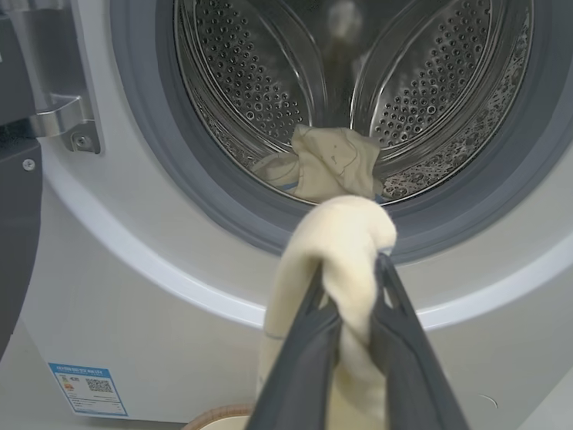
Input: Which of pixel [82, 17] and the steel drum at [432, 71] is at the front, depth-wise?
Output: pixel [82, 17]
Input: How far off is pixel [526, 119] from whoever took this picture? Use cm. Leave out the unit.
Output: 29.0
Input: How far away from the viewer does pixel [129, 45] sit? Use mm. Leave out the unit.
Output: 263
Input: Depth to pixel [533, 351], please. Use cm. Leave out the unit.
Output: 36.9
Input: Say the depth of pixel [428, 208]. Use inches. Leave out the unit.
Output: 13.4
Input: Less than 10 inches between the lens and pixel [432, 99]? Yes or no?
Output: no
